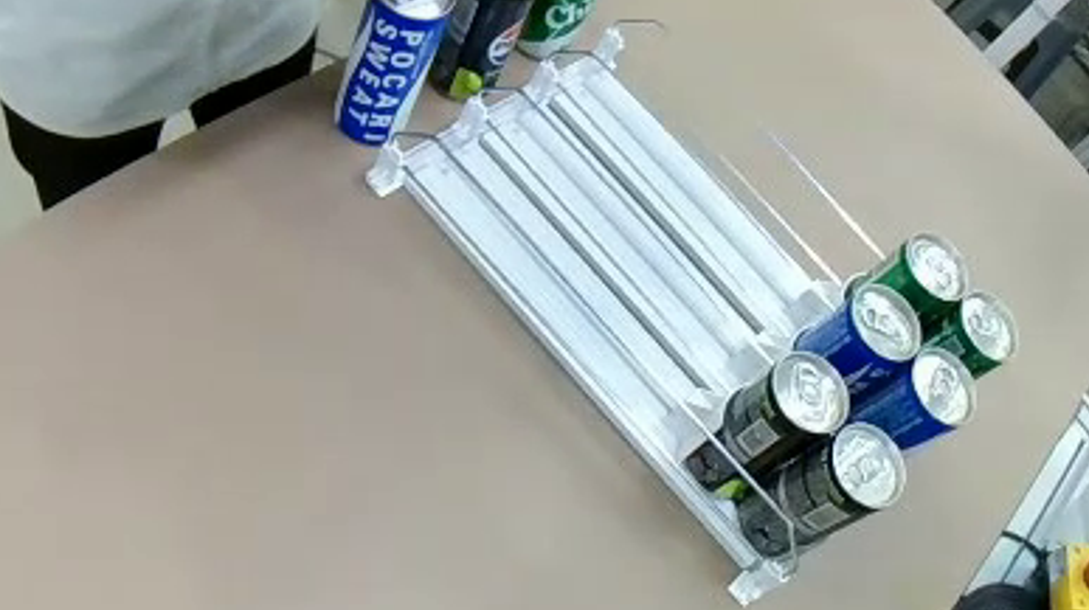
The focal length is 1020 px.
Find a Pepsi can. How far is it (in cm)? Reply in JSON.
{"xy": [865, 338], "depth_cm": 59.3}
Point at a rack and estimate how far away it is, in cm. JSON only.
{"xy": [640, 265], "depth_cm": 71.8}
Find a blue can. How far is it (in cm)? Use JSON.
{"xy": [409, 7], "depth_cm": 57.1}
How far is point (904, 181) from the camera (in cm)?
89.1
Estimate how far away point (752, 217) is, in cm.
78.9
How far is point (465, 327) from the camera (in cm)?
64.6
